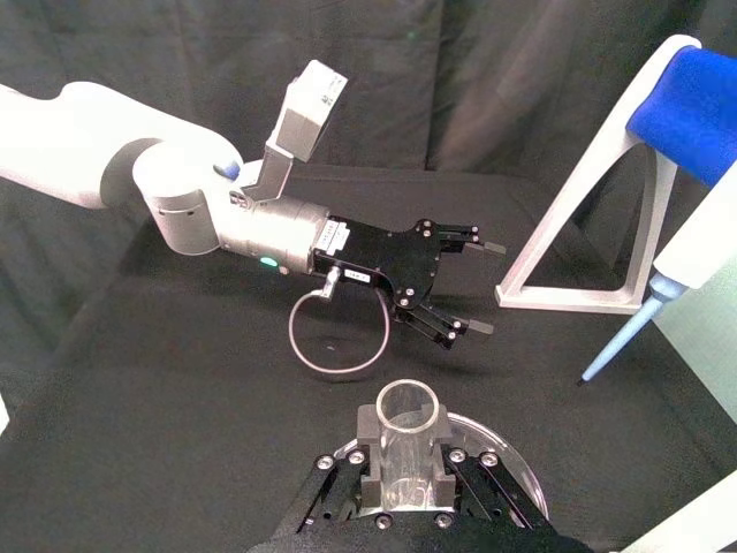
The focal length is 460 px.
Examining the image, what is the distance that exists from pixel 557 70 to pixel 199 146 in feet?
1.896

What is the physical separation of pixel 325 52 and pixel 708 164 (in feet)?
1.785

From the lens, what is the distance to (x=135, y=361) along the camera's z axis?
403 millimetres

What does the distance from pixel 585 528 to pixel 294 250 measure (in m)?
0.293

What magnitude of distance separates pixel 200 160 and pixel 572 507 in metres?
0.388

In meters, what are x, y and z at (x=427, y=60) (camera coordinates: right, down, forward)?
(0.091, -0.329, 0.684)

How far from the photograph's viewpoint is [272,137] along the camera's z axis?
0.273 meters

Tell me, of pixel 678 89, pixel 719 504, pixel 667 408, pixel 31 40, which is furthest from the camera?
pixel 31 40

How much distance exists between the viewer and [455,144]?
2.548ft

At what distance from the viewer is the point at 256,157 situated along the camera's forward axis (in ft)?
2.568

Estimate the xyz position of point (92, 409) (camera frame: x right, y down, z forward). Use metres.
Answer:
(-0.221, 0.106, 0.361)

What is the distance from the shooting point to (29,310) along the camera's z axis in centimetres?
97.8

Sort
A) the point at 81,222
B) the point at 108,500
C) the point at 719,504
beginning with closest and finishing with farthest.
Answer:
1. the point at 719,504
2. the point at 108,500
3. the point at 81,222

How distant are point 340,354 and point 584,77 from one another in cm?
59.4

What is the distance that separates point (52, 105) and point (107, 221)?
1.761 ft

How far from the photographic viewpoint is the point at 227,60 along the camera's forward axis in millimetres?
688

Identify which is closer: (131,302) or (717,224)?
(717,224)

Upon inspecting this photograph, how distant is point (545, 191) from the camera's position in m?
0.765

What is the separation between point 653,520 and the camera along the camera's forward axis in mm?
329

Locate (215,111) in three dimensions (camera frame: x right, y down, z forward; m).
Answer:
(-0.247, -0.271, 0.736)

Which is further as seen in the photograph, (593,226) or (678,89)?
(593,226)

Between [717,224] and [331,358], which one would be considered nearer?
[717,224]

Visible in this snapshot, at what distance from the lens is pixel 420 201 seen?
27.72 inches
